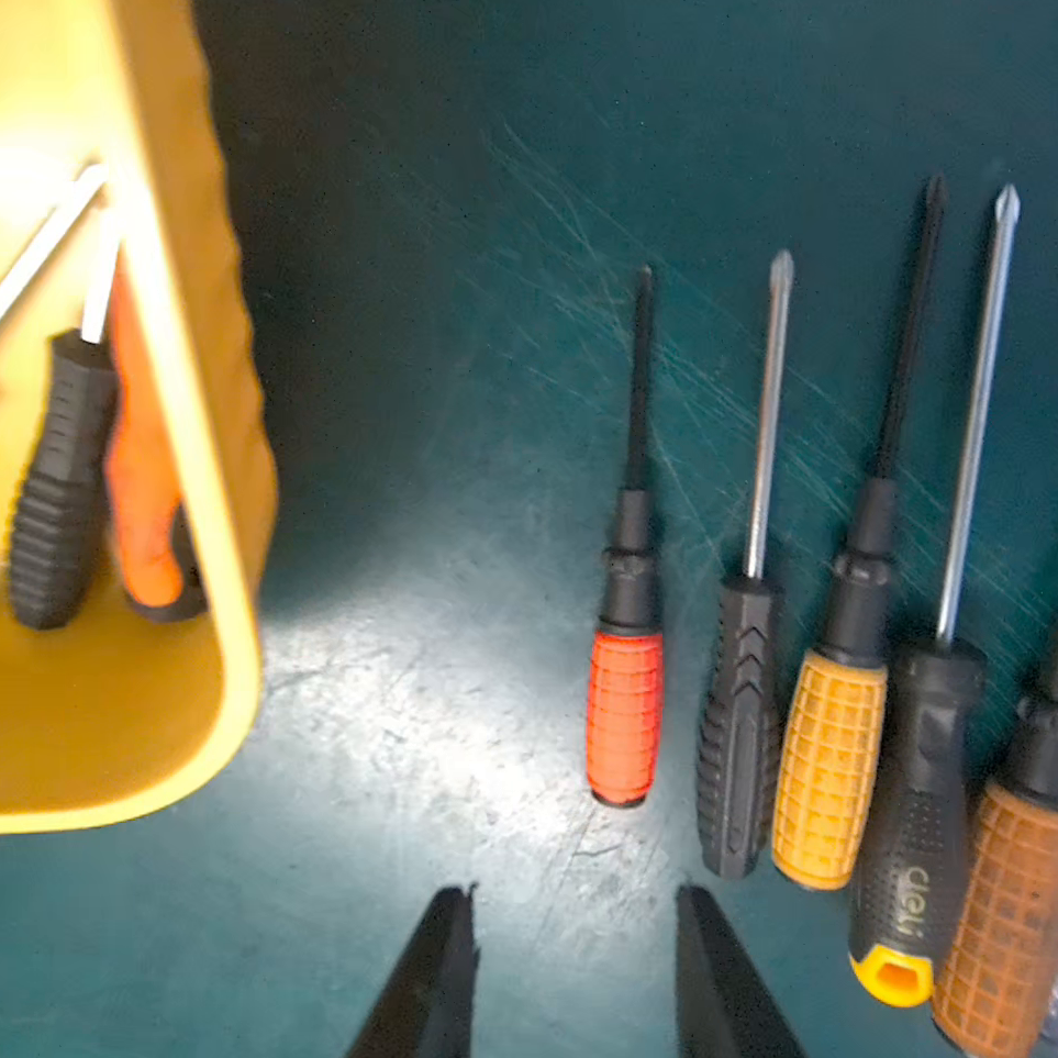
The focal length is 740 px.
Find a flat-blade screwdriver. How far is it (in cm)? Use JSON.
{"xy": [736, 744], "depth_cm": 18.5}
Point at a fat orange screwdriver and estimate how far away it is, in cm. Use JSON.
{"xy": [626, 676], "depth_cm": 17.8}
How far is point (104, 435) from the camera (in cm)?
16.1
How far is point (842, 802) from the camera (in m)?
0.177
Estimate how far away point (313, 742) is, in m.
0.204
